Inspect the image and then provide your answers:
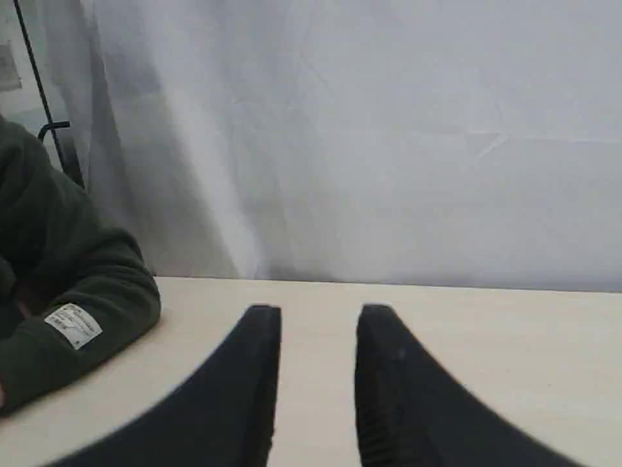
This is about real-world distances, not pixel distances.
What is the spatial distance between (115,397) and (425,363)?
1.911ft

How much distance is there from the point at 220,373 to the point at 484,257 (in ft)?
2.158

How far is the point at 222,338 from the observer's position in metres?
0.697

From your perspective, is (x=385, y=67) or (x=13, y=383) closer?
(x=13, y=383)

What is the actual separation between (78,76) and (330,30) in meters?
0.381

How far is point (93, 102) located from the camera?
0.815m

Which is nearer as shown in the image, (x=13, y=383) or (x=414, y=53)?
(x=13, y=383)

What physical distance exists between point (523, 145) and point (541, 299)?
176 mm

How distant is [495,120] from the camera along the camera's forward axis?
0.634 metres

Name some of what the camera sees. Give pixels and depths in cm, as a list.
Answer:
- grey-white curtain [413, 143]: 68.0 cm

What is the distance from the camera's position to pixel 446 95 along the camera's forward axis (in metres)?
0.642

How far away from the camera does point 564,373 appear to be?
20.47 inches

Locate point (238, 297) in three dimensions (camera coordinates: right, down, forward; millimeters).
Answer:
(-101, 90, 816)

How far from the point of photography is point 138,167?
830 mm

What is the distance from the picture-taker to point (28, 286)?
650mm

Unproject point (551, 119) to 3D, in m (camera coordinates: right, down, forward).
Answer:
(0.253, -0.120, 0.611)

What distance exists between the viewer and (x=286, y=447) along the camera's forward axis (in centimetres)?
48.6

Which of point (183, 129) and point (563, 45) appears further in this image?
point (183, 129)
